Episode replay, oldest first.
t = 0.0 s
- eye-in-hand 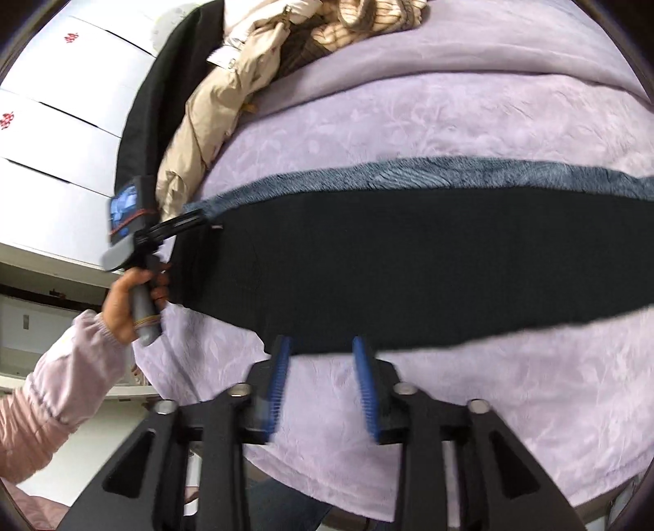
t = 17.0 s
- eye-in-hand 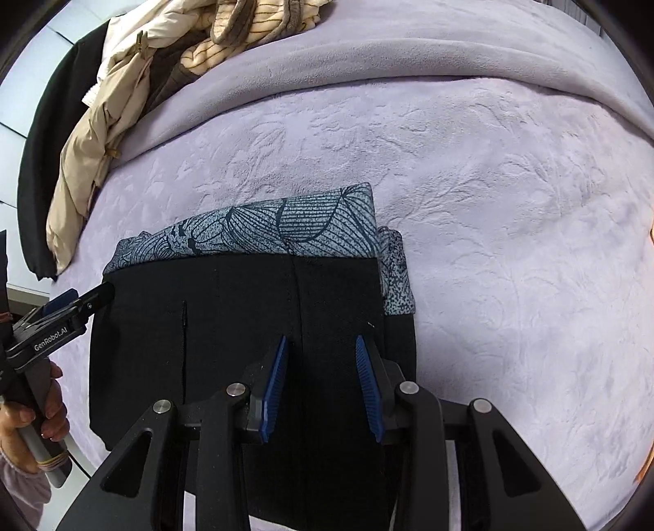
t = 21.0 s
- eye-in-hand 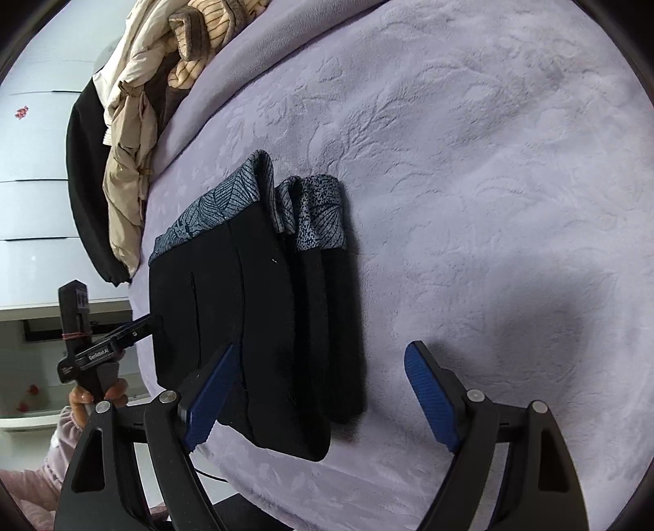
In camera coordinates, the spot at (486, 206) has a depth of 119 millimeters.
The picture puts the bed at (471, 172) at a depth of 123 millimeters.
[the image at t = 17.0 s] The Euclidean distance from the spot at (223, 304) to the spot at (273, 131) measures 164 millimeters.
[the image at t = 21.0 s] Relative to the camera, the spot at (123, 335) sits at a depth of 245 millimeters.
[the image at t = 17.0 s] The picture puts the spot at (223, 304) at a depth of 146 millimeters.
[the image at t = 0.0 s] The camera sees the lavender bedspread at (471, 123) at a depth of 241 millimeters.
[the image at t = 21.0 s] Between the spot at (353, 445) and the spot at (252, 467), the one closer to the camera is the spot at (353, 445).
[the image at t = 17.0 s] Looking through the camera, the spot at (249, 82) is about 220 millimeters away.
